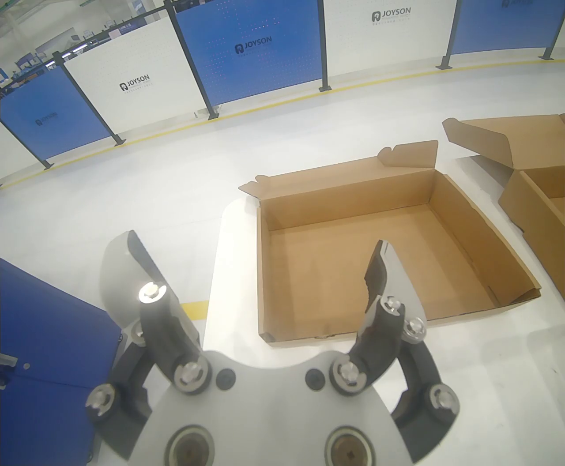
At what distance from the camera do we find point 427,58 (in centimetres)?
250.9

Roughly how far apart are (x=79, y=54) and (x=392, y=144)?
147.14 inches

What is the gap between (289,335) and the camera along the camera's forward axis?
0.961 ft

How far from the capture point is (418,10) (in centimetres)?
208.7

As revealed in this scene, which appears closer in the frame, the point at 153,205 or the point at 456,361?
the point at 456,361

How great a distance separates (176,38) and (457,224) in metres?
3.304

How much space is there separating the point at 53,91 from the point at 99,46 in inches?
38.49

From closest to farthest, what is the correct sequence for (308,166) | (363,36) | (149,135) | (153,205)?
1. (308,166)
2. (153,205)
3. (363,36)
4. (149,135)

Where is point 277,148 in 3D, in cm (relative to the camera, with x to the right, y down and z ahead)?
(3.5, -85.2, 211.4)

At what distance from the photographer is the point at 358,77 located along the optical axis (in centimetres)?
272.0

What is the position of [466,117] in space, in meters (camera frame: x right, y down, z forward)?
(1.732, -1.038, 1.772)

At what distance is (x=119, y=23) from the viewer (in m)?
2.213

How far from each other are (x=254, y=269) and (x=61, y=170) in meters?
4.459

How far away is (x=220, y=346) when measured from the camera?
30.3 centimetres

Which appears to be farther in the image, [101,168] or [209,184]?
[101,168]

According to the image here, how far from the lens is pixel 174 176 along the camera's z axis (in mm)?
2211

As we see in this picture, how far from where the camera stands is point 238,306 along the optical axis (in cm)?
33.8

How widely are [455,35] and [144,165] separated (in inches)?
160.93

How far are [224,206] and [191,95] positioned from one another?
212.6 centimetres

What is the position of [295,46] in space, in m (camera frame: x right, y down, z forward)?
(0.249, -2.210, 2.409)

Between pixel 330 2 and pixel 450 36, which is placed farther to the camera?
pixel 450 36

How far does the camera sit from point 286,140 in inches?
85.17

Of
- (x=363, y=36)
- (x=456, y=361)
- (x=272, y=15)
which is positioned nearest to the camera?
(x=456, y=361)
